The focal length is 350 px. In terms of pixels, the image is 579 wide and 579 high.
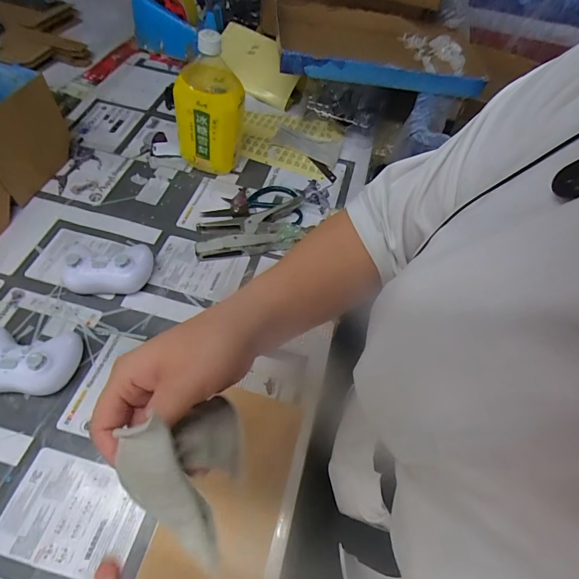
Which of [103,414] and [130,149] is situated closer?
[103,414]

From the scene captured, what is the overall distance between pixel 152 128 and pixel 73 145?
0.462ft

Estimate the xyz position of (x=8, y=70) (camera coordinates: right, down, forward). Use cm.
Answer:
(-43.3, -33.7, 54.7)

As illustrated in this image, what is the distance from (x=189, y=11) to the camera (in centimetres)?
75.7

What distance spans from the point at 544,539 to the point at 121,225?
573 mm

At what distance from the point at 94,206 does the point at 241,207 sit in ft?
0.756

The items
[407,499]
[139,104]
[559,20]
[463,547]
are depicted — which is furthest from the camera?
[559,20]

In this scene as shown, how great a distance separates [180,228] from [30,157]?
0.239m

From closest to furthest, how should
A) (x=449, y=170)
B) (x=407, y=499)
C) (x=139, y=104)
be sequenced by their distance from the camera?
(x=407, y=499)
(x=449, y=170)
(x=139, y=104)

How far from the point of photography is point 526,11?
3.337 feet

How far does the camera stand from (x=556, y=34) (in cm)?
104.7

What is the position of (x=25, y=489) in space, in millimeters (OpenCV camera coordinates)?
(-265, 200, 356)

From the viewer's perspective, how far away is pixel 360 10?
2.182 ft

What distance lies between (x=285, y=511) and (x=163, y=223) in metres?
0.426

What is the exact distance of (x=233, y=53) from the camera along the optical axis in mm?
729

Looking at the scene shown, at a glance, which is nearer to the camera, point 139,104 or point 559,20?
point 139,104

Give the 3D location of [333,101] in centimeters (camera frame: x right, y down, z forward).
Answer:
(8.4, -35.4, 67.0)

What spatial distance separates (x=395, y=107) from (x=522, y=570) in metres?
0.705

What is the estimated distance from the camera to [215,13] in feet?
2.452

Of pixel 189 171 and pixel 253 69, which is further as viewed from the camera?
pixel 253 69

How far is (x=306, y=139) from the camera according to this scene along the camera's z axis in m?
0.694

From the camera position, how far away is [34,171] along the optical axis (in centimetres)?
54.1

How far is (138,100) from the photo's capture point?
74.1cm
